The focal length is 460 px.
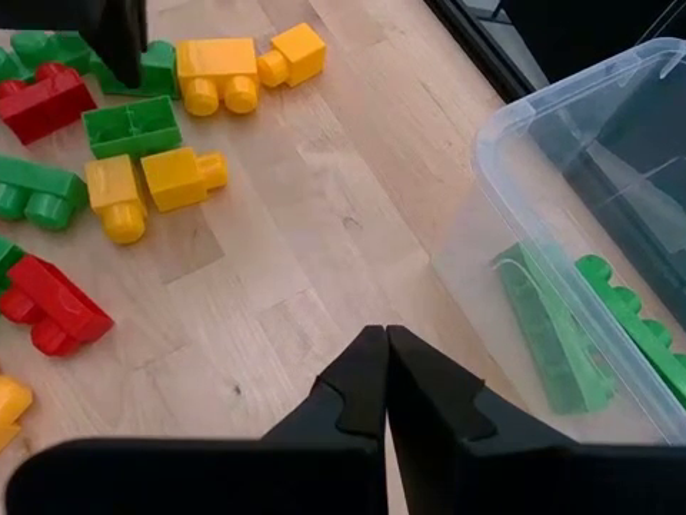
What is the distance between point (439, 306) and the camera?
356 mm

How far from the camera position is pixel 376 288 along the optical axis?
0.354 m

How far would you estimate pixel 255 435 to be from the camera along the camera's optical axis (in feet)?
0.996

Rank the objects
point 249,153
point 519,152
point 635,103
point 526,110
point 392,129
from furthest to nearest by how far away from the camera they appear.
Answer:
1. point 392,129
2. point 249,153
3. point 635,103
4. point 519,152
5. point 526,110

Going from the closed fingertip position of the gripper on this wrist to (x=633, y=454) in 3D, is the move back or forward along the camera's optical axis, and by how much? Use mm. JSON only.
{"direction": "back", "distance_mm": 75}

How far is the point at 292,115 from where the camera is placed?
0.403m

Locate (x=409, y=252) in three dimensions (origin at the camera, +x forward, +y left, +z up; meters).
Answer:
(0.370, -0.053, 0.004)

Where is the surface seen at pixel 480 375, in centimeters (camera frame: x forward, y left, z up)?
(34.0, -10.2, -8.7)

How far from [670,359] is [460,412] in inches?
13.61

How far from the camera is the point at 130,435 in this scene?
0.294 meters

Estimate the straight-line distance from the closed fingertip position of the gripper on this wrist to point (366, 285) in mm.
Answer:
245

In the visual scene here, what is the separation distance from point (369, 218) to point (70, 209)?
22.2cm

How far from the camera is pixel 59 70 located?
1.160 ft

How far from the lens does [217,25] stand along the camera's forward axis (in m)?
0.430

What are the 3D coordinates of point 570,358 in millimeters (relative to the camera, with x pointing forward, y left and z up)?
(266, -132, -59)

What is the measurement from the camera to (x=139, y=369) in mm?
309

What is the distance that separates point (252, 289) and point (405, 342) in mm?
260

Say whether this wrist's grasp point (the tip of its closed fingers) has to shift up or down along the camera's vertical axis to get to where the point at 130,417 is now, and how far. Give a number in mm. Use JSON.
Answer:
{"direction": "down", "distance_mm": 84}

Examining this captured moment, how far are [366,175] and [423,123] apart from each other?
0.261 feet

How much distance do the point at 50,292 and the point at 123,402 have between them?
0.084 meters

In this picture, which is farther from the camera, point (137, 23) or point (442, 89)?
point (442, 89)

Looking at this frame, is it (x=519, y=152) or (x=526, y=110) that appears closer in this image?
(x=526, y=110)

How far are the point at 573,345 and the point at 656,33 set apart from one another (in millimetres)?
1293

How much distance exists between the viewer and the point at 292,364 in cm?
32.5

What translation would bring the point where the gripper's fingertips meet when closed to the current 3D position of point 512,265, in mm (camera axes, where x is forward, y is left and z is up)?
(158, -87, 15)

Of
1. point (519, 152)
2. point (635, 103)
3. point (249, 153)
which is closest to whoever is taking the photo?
point (519, 152)

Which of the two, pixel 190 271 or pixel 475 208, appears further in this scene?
pixel 190 271
